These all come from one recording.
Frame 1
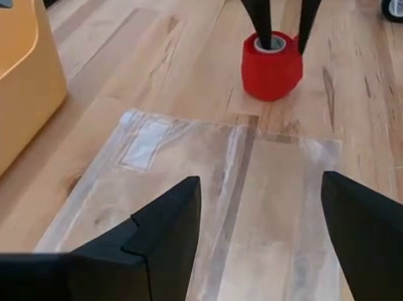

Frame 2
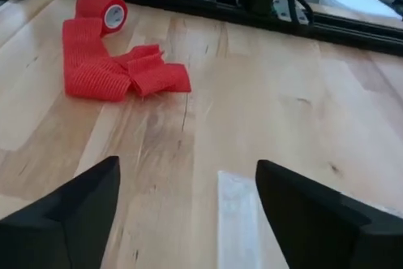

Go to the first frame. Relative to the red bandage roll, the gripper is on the left.
